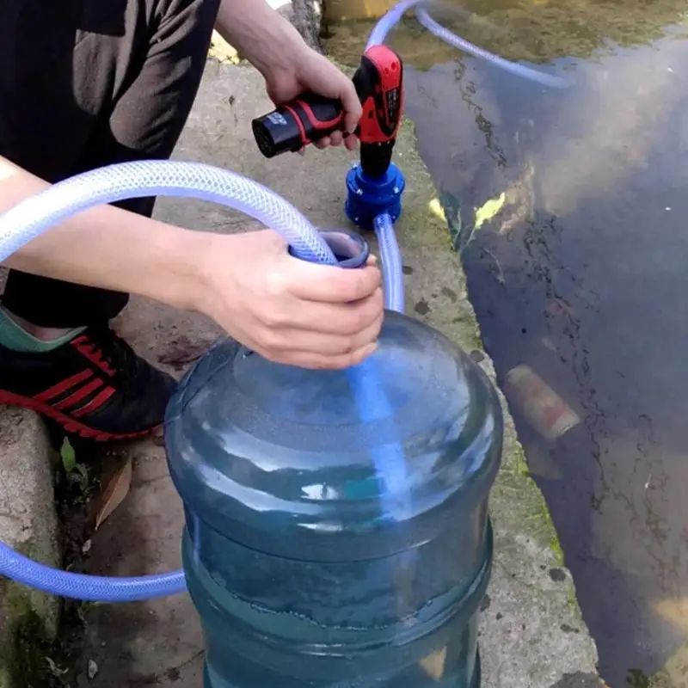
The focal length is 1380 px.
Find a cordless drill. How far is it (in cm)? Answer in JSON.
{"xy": [331, 114], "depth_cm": 140.7}
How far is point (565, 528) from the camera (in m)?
1.548
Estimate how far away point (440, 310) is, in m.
1.605
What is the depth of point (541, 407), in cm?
165.4
